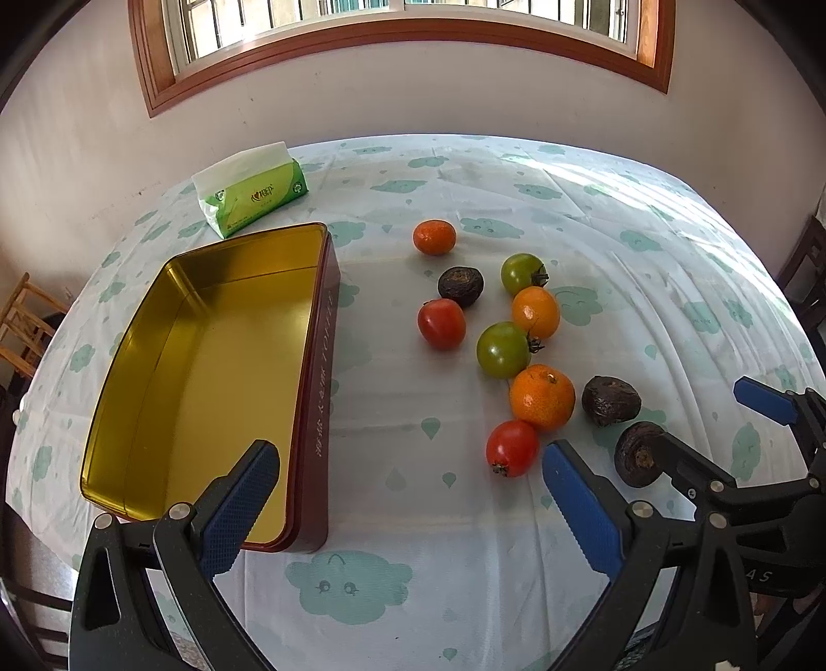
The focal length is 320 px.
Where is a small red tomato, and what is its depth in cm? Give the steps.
Pixel: (440, 318)
Edge pixels: (436, 299), (446, 349)
Size in pixels = √((446 - 436)² + (349 - 299)²) = 51 px
Physical size ≈ 3.4 cm
Depth = focal length · physical size / size in pixels = 320 · 3.4 / 51 = 21.3 cm
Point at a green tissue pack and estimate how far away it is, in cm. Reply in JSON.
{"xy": [256, 180], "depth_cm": 31.9}
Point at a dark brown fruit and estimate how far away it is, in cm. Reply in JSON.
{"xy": [609, 399], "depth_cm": 16.2}
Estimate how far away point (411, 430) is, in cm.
18.8
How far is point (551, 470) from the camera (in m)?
0.098
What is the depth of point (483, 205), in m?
0.339
